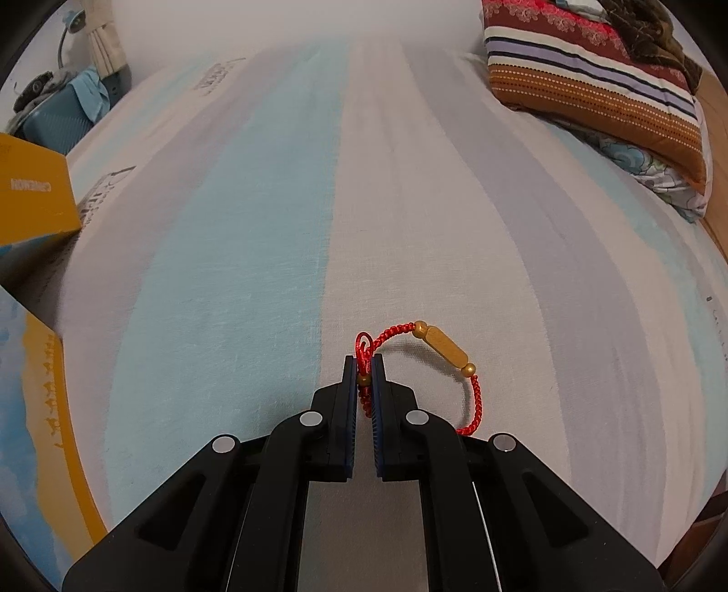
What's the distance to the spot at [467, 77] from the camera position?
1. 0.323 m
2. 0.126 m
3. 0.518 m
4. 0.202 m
3

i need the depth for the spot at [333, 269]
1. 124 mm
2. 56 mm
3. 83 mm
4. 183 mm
4

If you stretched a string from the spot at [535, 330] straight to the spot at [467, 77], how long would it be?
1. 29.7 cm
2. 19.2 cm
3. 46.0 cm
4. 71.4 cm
4

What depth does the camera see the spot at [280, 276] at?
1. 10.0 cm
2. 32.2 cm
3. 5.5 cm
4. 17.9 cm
4

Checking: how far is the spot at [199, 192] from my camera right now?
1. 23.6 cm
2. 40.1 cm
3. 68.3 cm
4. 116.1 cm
1

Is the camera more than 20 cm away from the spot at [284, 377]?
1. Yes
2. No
2

